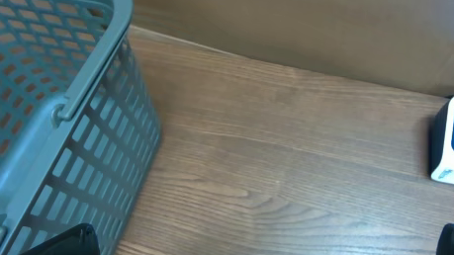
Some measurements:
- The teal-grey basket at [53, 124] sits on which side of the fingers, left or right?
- left
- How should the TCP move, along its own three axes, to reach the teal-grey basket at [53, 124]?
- 181 mm left, then 46 mm down, then 178 mm forward
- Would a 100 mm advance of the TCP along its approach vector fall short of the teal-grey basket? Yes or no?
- yes
